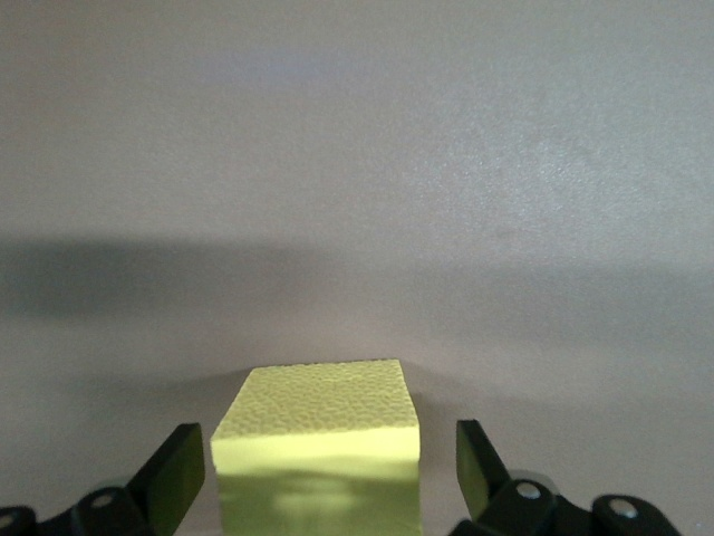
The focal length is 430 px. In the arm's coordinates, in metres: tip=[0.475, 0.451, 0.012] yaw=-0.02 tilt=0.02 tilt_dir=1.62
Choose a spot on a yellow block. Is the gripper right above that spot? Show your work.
Yellow block: at (318, 447)
Where the gripper would land: (331, 427)
Error right in the picture ≈ -0.001 m
Error up in the picture ≈ 0.014 m (as if seen from straight overhead; perspective puts the point's pixel below the landing spot)
Picture right, in the arm's axes = (cos(yaw), sin(yaw)) = (cos(-0.02), sin(-0.02)) = (1.000, -0.020)
Picture up, in the arm's axes = (-sin(yaw), cos(yaw)) = (0.020, 1.000)
Move = error right × picture right + error up × picture up = -0.001 × (1.000, -0.020) + 0.014 × (0.020, 1.000) = (-0.001, 0.014) m
New position = tip + move = (0.475, 0.451) + (-0.001, 0.014) = (0.474, 0.465) m
Length of the move = √((-0.001)² + 0.014²) = 0.014 m
Lined up (within 0.02 m)? 0.014 < 0.02, so yes
